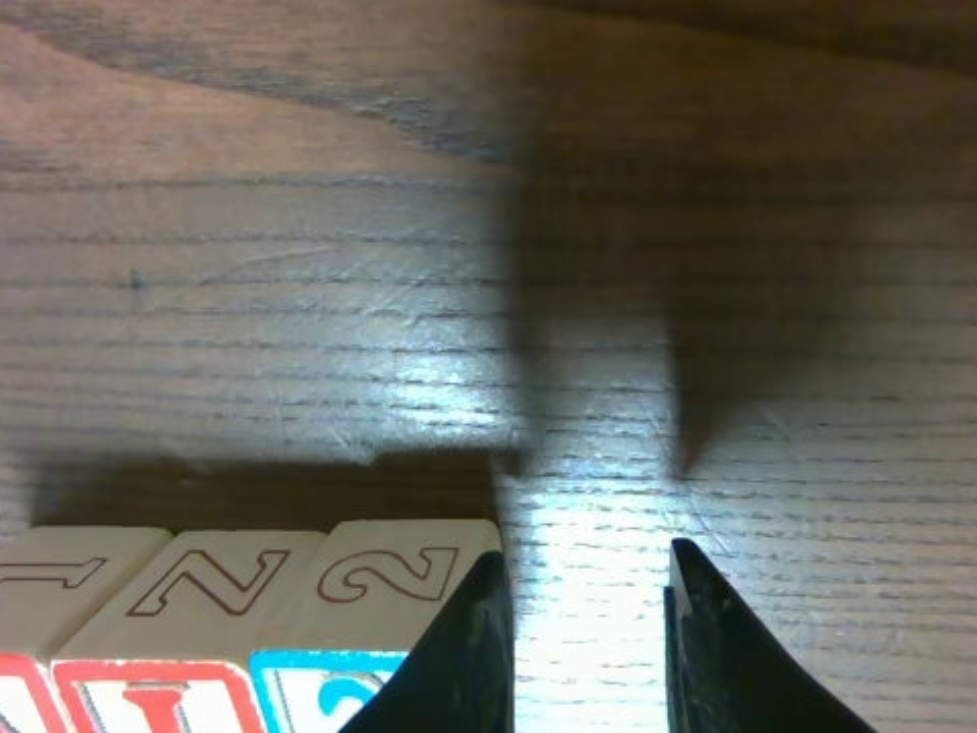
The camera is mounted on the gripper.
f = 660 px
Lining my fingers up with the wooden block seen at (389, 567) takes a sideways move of 2.8 centimeters left.
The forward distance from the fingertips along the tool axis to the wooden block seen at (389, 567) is 0.7 centimeters.
